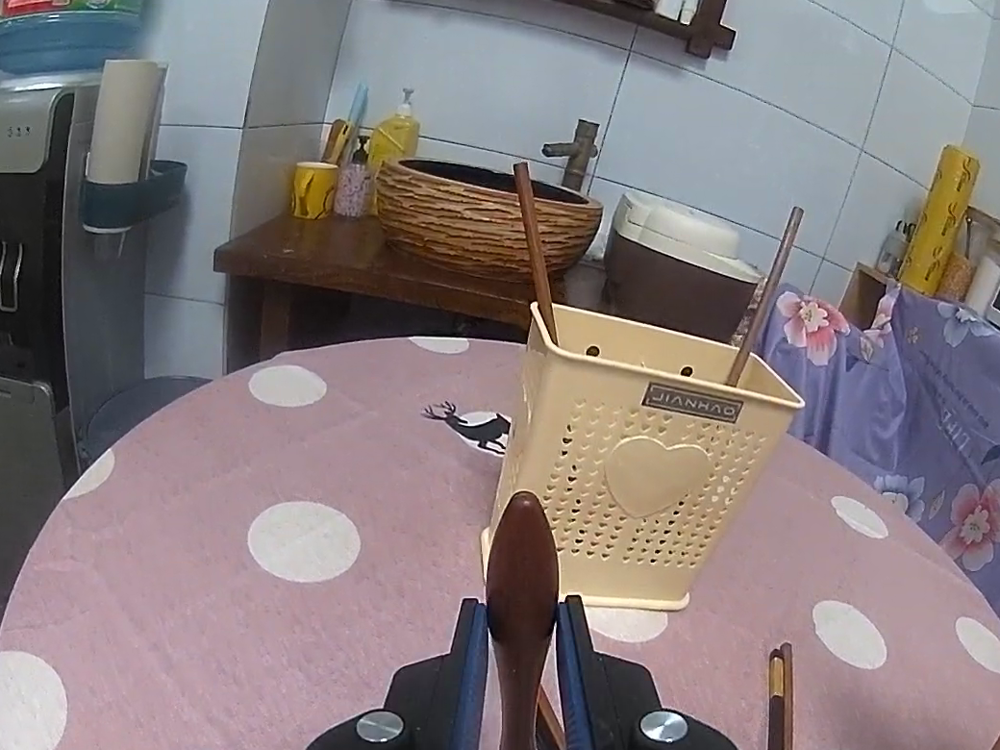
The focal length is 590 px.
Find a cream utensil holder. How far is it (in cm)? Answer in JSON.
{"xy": [641, 455], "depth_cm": 28.6}
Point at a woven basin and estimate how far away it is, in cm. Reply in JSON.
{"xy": [454, 216], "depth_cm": 79.2}
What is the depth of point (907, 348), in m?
1.017
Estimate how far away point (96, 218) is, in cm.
56.9
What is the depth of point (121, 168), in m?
0.549
